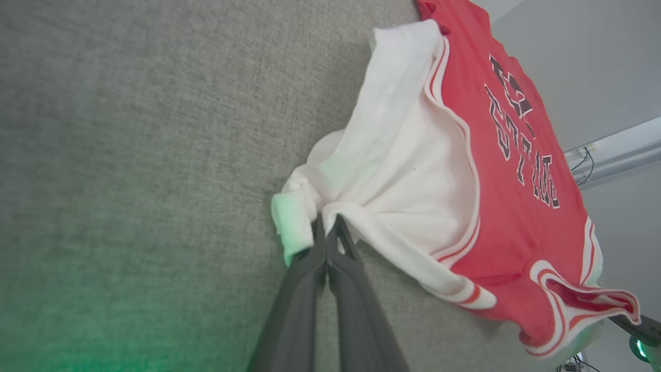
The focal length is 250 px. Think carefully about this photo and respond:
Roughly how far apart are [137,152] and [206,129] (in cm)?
1.9

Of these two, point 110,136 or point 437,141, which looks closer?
point 110,136

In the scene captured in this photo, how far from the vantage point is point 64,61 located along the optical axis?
0.062m

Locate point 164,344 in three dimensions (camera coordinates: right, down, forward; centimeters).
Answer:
(-4.2, 4.2, 6.3)

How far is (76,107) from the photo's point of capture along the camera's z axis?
0.061 m

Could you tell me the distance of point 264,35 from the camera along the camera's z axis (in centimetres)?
9.7

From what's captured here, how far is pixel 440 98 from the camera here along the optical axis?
0.509 ft

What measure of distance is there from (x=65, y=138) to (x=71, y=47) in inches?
1.01

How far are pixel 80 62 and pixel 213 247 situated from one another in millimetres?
61

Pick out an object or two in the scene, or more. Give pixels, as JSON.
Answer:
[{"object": "garment", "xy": [402, 171]}]

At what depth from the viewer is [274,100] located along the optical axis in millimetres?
93

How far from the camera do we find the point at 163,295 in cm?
6.5

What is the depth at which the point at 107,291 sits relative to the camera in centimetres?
5.8

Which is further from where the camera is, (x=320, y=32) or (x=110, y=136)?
(x=320, y=32)

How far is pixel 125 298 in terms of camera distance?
0.060 meters

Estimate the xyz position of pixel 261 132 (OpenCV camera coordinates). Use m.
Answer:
(-0.024, -0.016, 0.088)

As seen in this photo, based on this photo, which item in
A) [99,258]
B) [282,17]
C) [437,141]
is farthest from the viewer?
[437,141]
